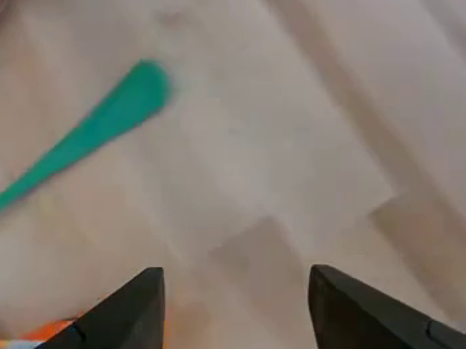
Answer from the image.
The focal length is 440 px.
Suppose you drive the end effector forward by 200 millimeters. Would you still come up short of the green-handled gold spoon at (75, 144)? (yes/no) no
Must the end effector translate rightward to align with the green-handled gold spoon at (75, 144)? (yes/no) no
